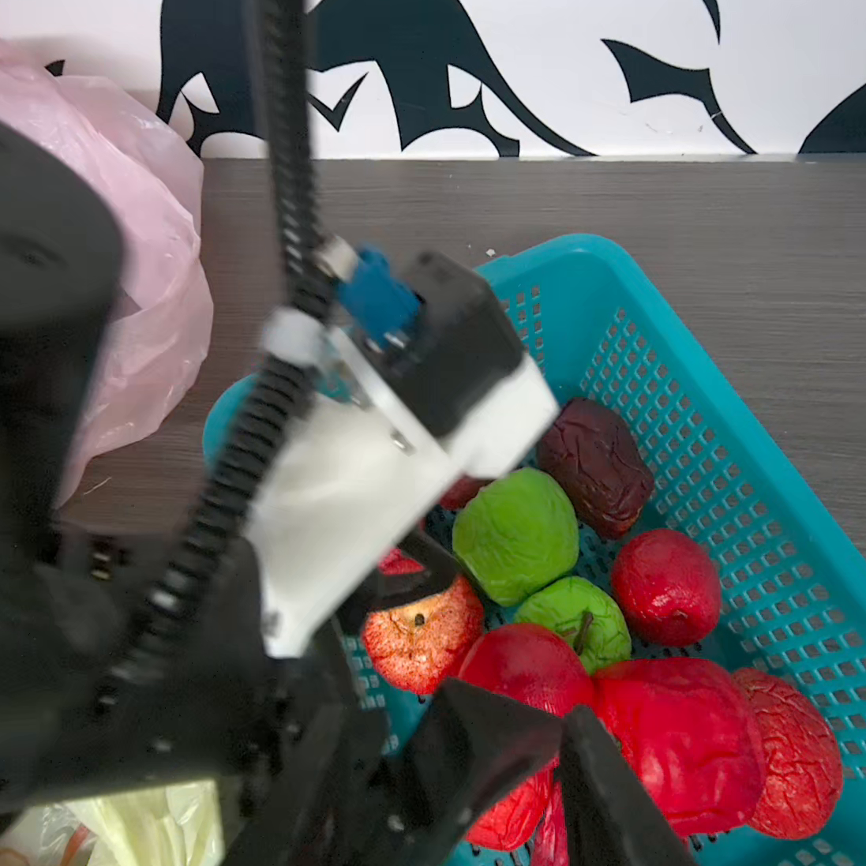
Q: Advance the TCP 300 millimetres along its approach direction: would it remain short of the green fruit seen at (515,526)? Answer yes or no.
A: No.
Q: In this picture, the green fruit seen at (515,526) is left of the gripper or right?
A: Right, as far as I can tell.
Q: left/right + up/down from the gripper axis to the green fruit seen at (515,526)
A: Move 22 millimetres to the right and 85 millimetres down.
